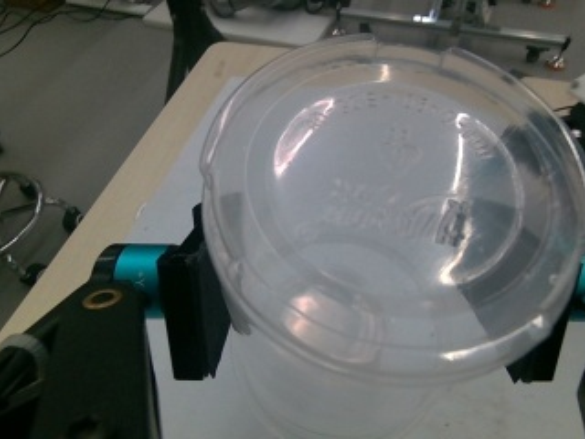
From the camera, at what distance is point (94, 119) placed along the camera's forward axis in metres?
1.523

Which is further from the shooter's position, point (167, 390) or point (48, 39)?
point (48, 39)

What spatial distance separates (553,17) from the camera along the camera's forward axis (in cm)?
164.2

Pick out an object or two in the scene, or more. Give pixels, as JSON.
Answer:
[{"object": "clear plastic cup", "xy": [397, 196]}]

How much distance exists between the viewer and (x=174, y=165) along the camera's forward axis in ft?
1.512

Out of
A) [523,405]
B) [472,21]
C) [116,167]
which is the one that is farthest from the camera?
[472,21]

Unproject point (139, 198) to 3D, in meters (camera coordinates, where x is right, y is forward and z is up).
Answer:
(-0.173, 0.461, 0.024)

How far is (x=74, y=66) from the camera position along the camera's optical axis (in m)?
1.740

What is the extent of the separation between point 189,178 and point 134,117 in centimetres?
121.4

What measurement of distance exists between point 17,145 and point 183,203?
1.369 metres

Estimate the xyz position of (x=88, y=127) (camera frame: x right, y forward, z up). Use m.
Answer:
(-0.747, 1.496, 0.340)

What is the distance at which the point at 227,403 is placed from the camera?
30.6cm

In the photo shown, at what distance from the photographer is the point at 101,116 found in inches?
60.23

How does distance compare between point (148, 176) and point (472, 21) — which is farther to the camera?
point (472, 21)

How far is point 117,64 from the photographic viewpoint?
68.14 inches

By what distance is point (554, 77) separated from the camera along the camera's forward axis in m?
1.396

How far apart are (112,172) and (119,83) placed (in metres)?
0.512

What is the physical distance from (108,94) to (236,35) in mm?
559
